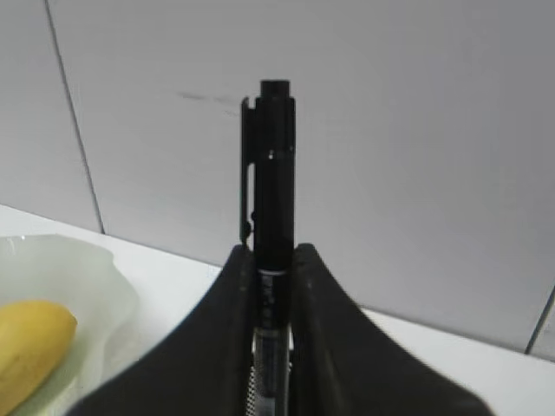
The camera is separated from pixel (3, 146) by 44.6 centimeters.
The distance from pixel (516, 260) to pixel (3, 146) is 48.0 centimeters.
Seen from the camera, of pixel (59, 83) and pixel (83, 381) the further one is pixel (59, 83).
The additional distance from the camera to pixel (374, 260), beyond pixel (516, 260), is 4.5 centimeters.
From where the picture was taken, pixel (476, 80) is about 24.2 centimeters away.
Looking through the camera, pixel (88, 287) is about 32.6 centimeters away.
A straight line from pixel (374, 260) to pixel (476, 80) would be 14.8 centimeters long.
